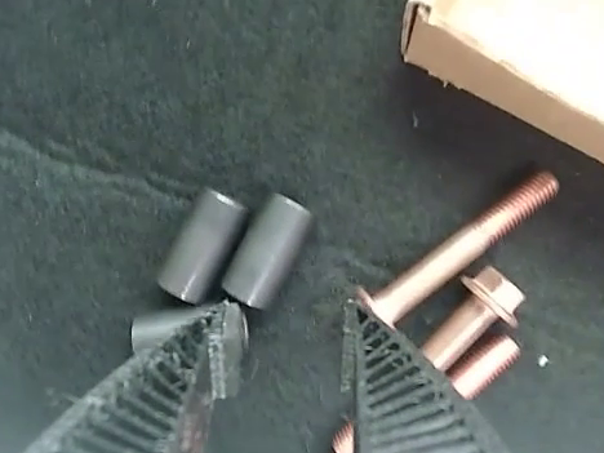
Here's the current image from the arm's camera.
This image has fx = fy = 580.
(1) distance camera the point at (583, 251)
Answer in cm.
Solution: 19.5 cm
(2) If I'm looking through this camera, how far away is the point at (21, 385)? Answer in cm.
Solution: 21.1 cm
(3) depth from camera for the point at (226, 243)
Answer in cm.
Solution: 18.6 cm
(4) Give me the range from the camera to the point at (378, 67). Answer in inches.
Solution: 7.9 in
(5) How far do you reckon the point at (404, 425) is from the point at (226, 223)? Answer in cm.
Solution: 10.6 cm
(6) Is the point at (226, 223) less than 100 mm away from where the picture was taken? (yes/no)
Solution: no
